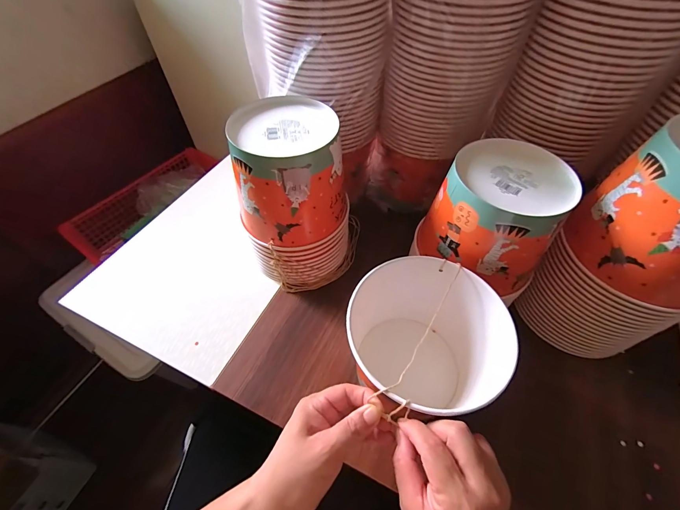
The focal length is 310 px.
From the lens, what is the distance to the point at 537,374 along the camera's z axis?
0.402 m

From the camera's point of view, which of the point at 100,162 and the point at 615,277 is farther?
the point at 100,162

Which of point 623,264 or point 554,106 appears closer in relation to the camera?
point 623,264

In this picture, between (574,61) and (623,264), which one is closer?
(623,264)

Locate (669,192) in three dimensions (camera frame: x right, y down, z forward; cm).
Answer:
(28.9, -5.5, 27.4)

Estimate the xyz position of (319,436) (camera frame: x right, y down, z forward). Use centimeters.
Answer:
(-1.7, 15.1, 25.9)

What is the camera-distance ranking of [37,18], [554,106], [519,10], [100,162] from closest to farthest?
[519,10] < [554,106] < [37,18] < [100,162]

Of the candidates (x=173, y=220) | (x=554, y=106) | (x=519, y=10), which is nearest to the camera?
(x=519, y=10)

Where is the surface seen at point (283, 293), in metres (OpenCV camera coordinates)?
(-0.088, 0.059, 0.481)

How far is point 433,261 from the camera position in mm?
360

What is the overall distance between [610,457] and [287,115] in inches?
22.04

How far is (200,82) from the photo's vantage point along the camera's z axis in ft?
3.595

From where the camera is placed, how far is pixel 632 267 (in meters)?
0.315

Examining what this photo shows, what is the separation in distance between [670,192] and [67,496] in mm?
1375

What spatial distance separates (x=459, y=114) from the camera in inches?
16.49

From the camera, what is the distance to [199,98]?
1.107 meters

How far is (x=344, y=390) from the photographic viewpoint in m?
0.286

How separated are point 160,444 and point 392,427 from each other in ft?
3.555

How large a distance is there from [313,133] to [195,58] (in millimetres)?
957

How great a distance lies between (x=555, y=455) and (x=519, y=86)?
0.450m

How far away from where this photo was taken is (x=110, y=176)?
1132mm

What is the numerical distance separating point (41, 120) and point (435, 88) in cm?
96.2

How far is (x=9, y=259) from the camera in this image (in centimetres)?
99.2
